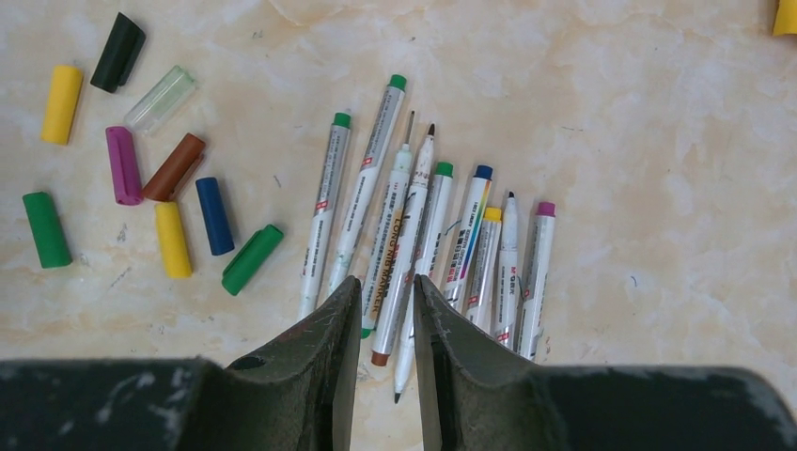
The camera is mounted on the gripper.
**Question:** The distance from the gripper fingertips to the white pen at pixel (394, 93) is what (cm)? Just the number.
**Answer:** 12

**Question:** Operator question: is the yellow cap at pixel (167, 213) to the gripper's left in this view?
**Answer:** yes

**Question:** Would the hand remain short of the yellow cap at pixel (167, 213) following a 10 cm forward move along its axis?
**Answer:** no

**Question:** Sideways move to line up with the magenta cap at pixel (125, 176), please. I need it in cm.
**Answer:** 14 left

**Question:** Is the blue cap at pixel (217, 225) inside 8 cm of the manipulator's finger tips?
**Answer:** no

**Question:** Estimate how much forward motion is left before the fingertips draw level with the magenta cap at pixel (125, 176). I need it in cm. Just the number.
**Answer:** 8

